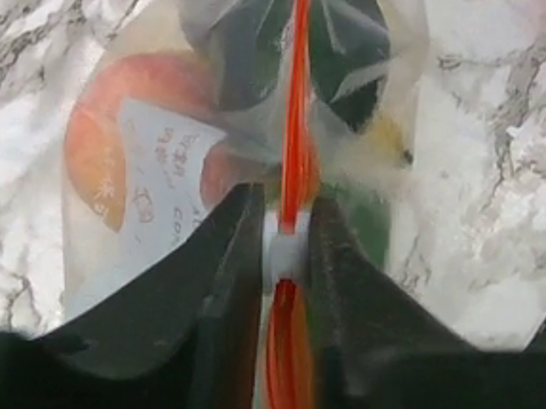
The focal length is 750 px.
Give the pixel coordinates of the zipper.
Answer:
(305, 37)

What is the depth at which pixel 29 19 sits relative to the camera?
39.0 cm

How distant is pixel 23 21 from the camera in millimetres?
390

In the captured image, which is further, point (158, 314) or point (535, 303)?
point (535, 303)

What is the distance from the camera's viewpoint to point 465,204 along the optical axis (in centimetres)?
39.5

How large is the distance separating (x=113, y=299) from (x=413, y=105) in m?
0.324

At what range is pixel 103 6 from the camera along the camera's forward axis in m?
0.393

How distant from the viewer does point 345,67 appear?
20.2 centimetres

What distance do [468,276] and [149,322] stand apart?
13.03 inches

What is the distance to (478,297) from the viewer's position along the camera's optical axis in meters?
0.393

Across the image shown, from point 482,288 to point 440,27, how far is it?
0.467 feet

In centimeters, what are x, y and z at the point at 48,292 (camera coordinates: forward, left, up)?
(38.3, 11.1, -4.2)

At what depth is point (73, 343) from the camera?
0.251 feet

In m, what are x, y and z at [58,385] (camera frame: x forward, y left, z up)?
(0.042, 0.012, -0.010)

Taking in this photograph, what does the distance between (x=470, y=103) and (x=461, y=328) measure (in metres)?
0.119

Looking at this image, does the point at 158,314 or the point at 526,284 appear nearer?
the point at 158,314

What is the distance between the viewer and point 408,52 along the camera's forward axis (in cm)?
39.6
